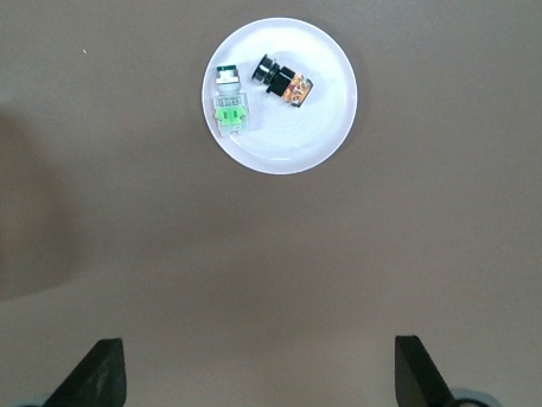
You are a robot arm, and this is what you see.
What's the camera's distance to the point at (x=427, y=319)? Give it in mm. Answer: 632 mm
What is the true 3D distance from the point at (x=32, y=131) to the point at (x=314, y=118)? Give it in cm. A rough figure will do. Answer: 36 cm
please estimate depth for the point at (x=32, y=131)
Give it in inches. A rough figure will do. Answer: 23 in
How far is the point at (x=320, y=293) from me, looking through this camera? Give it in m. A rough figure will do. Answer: 0.63 m
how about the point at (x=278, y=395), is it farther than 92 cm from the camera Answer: nope
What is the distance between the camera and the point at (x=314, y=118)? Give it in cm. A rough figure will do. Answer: 56 cm
